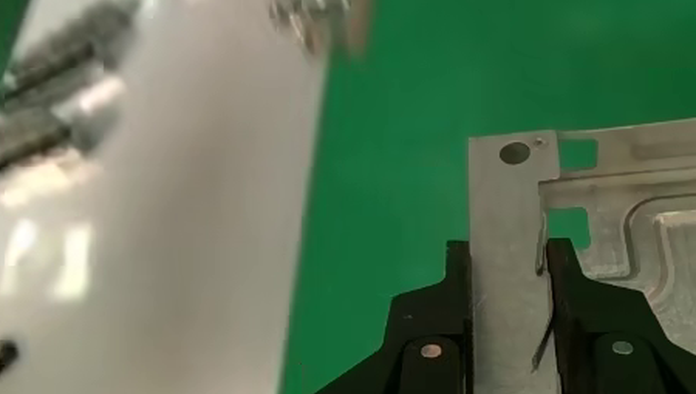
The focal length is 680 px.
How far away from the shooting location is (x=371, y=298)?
12.25 inches

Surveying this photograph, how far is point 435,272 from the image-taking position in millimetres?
300

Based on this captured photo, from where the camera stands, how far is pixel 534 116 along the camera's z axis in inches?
12.18

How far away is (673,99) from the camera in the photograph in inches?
11.02
